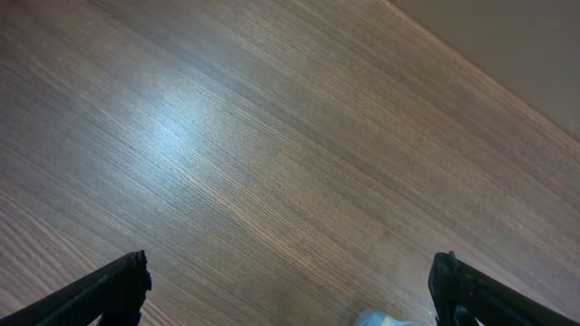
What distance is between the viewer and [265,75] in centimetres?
39.2

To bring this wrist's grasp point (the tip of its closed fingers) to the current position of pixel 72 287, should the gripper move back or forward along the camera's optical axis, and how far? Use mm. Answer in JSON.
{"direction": "back", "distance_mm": 27}

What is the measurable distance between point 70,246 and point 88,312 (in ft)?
1.04

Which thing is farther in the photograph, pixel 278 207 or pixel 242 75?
pixel 242 75

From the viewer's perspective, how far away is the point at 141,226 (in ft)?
1.08

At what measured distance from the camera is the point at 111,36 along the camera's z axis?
0.38m

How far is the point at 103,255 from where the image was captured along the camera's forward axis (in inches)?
12.54

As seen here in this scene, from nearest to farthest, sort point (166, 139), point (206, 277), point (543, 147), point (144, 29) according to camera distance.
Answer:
point (206, 277) < point (166, 139) < point (144, 29) < point (543, 147)

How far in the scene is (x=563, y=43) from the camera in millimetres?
471

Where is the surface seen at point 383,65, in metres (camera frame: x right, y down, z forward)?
(0.132, -0.141, 0.420)

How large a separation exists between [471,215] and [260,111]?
1.022ft

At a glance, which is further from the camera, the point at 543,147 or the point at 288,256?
the point at 543,147

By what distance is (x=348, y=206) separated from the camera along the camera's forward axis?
369mm

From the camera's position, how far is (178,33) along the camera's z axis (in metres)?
0.39

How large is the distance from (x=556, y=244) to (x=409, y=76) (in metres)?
0.30

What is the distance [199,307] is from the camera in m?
0.32

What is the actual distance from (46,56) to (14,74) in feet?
0.13

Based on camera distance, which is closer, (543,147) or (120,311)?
(120,311)

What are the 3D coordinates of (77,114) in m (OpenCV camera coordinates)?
(-0.255, -0.059, 0.347)

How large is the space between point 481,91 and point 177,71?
433mm

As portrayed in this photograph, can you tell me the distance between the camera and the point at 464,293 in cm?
7.7

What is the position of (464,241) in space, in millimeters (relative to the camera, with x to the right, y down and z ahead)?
(225, 101, 380)

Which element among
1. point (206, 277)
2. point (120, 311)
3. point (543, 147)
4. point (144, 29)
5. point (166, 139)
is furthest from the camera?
point (543, 147)

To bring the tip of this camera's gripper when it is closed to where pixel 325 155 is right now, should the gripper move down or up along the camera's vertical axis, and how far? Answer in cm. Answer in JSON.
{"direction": "up", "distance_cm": 4.5}

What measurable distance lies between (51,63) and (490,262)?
0.61 metres

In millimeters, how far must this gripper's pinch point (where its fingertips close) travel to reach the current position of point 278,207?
262

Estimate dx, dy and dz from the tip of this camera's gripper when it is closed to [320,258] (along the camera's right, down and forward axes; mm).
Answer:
(35, 79, 255)
